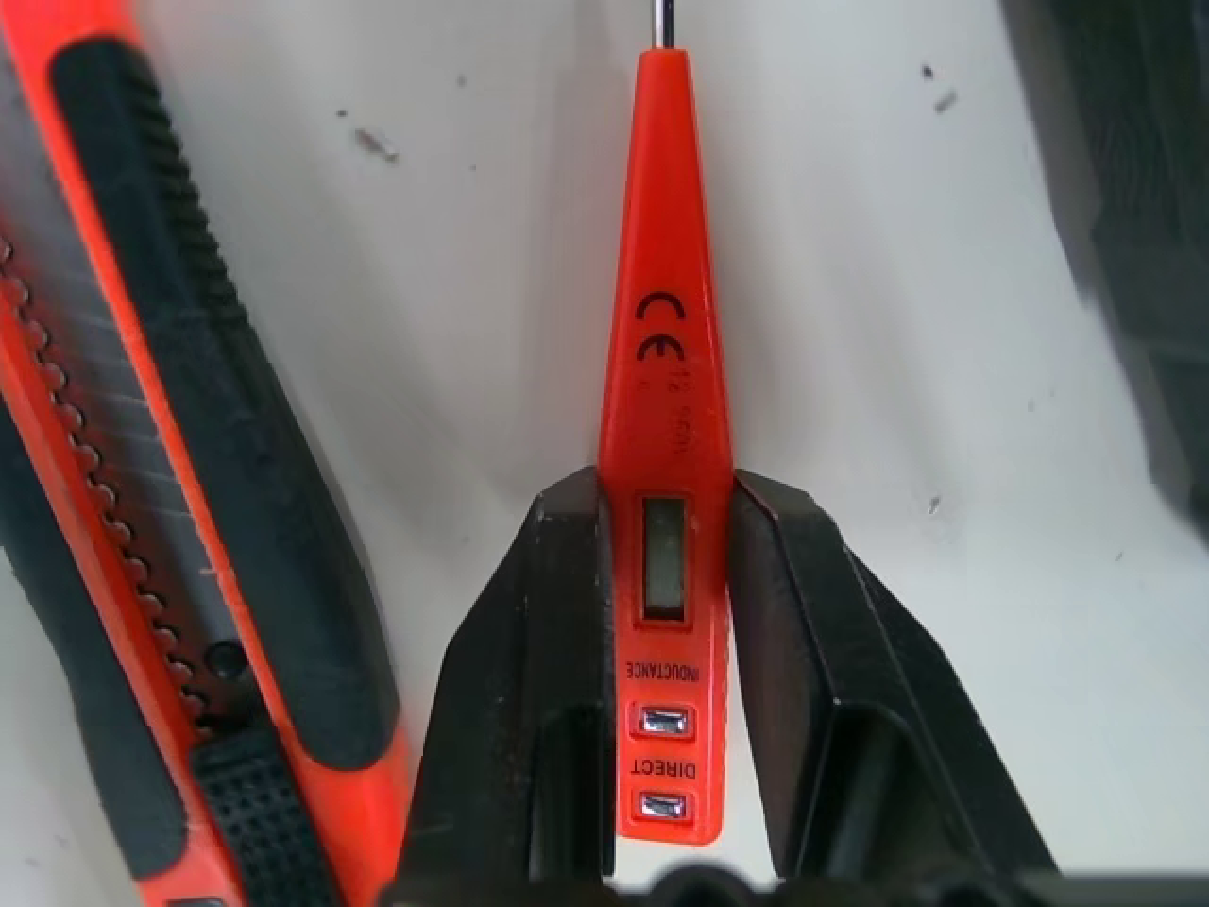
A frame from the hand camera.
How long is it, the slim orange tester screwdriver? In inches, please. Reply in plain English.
Maybe 4 inches.
